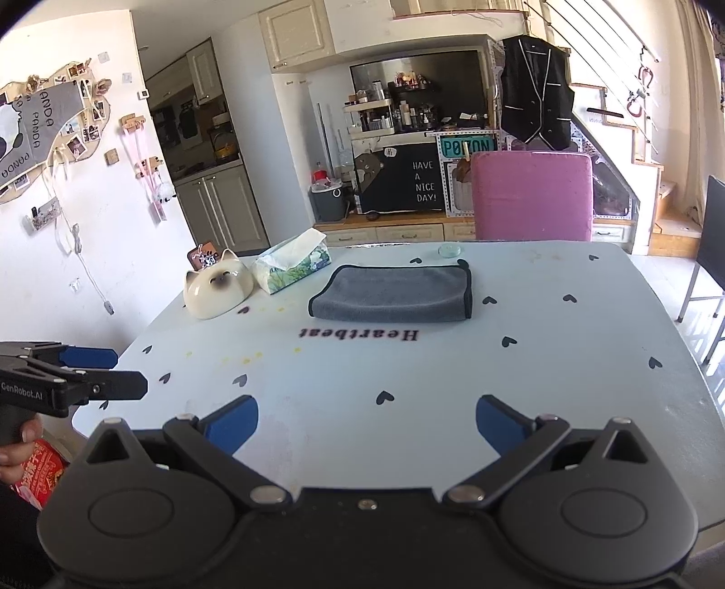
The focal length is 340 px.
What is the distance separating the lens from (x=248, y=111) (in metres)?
2.03

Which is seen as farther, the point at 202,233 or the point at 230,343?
the point at 202,233

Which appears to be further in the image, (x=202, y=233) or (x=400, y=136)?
(x=202, y=233)

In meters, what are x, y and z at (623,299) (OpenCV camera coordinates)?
(0.493, -0.030, 0.519)

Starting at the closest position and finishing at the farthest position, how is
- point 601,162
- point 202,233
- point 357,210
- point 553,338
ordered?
point 553,338
point 601,162
point 357,210
point 202,233

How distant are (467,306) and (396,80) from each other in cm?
201.3

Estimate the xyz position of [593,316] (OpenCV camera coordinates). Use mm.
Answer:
(397, 3, 504)

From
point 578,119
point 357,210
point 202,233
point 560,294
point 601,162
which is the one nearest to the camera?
point 560,294

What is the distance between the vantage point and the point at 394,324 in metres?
0.60

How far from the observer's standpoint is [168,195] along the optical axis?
1.26m

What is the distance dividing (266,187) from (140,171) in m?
1.37

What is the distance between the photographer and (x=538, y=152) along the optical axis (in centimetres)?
164.2

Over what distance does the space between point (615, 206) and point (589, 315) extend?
199.0 cm

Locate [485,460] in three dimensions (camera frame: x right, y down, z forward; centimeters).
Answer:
(13.6, 17.2, 35.6)

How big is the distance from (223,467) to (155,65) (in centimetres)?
334.3

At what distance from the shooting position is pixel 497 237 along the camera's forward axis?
1906 mm

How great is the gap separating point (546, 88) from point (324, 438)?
210.5 centimetres

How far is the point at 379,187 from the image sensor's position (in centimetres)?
230.9

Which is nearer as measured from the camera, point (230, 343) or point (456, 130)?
point (230, 343)

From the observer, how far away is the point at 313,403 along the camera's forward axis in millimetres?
481

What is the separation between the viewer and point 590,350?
0.45 m

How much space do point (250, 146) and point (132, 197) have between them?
1362mm

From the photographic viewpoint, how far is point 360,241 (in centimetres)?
250.8
